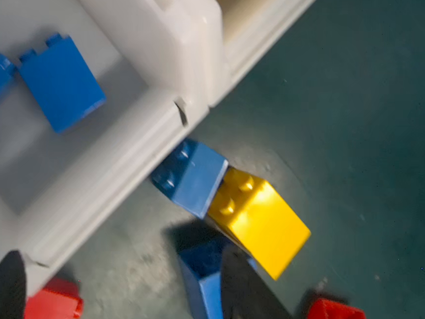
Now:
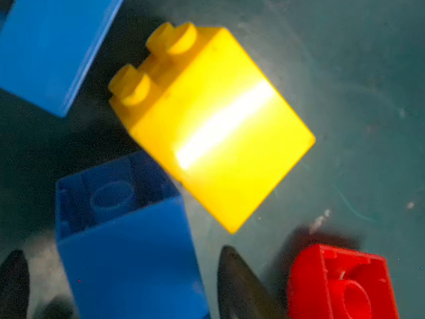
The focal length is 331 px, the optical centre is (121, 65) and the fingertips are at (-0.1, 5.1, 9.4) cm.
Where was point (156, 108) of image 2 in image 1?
[239, 216]
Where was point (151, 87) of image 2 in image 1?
[234, 205]
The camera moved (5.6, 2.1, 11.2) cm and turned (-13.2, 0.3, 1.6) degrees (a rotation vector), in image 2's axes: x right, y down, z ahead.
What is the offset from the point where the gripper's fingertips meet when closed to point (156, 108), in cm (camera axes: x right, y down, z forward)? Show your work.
Match in image 1: (239, 216)
Lens distortion: small
Corrected for the turn = (239, 216) rotated by (13.2, -0.3, -1.6) degrees = (232, 128)
Shift in x = 232 - 156 = 76 px
Pixels from centre = 232 - 121 = 111 px
Depth = (focal length · move right - pixels from centre · move ahead) / shift = (331 · 5.6 - 111 · 11.2) / 76 = (1853.6 - 1243.2) / 76 = 610.4 / 76 = 8.0 cm
Right of the camera = (x - centre x) · depth / focal length = (156 - 121) · 8.0 / 331 = 0.8 cm
Down from the camera = (y - centre y) · depth / focal length = (108 - 65) · 8.0 / 331 = 1.0 cm
From the fingertips = (right, down, depth) - fingertips = (0.8, 1.0, 8.0) - (-0.1, 5.1, 9.4) = (0.9, -4.1, -1.4) cm
If I closed now, would that point be between the fingertips? no
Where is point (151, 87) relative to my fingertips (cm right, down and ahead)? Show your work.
Match in image 1: (234, 205)
Lens distortion: small
Corrected for the turn = (234, 205) rotated by (13.2, -0.3, -1.6) degrees = (227, 119)
Shift in x = 227 - 151 = 76 px
Pixels from centre = 227 - 121 = 106 px
Depth = (focal length · move right - pixels from centre · move ahead) / shift = (331 · 5.6 - 106 · 11.2) / 76 = (1853.6 - 1187.2) / 76 = 666.4 / 76 = 8.8 cm
Right of the camera = (x - centre x) · depth / focal length = (151 - 121) · 8.8 / 331 = 0.8 cm
Down from the camera = (y - centre y) · depth / focal length = (87 - 65) · 8.8 / 331 = 0.6 cm
From the fingertips = (right, down, depth) - fingertips = (0.8, 0.6, 8.8) - (-0.1, 5.1, 9.4) = (0.9, -4.5, -0.6) cm
If I closed now, would that point be between the fingertips? no
